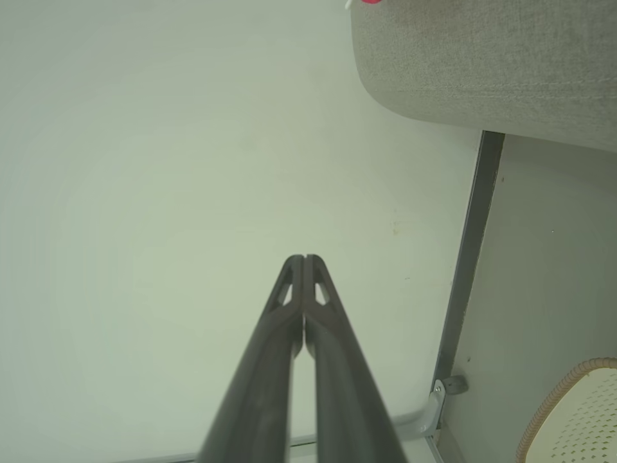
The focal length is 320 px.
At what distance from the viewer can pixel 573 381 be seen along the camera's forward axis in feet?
1.109

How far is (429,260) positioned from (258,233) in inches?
15.72

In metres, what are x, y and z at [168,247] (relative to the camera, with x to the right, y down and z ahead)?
(-0.272, 0.032, 0.613)

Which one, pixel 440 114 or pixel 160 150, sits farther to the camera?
pixel 160 150

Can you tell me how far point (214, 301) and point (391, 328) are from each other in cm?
44.3

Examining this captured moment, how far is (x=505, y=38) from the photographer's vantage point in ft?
0.569

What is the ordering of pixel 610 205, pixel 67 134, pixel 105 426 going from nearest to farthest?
1. pixel 610 205
2. pixel 67 134
3. pixel 105 426

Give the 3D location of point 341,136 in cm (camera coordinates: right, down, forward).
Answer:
(6.0, -17.2, 58.4)

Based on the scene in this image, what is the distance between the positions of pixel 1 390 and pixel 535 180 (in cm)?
119.9

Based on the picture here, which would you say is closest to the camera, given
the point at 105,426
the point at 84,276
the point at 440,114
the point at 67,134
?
the point at 440,114

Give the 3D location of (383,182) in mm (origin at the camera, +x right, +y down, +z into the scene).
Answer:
(148, -96, 631)

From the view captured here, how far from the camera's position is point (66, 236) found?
569 millimetres

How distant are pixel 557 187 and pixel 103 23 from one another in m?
0.752

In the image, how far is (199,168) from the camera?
56.9cm

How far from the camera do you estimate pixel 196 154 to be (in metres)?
0.558

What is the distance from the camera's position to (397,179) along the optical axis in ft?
2.075

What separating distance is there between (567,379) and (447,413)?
692 millimetres

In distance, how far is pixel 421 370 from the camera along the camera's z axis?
867mm

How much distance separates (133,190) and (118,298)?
235 millimetres

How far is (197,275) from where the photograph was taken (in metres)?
0.647

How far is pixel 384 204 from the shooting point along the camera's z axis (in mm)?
650

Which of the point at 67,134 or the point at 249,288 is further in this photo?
the point at 249,288

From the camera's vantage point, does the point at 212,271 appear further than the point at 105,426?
No
